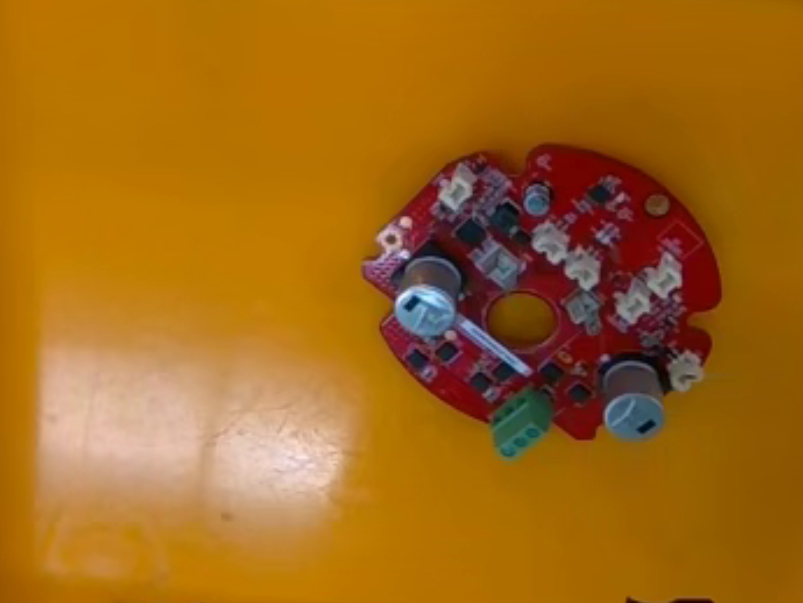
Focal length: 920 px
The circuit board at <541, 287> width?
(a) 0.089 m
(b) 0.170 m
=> (a)
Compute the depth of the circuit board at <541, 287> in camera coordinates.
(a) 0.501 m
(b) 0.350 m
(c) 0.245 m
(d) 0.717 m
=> (c)
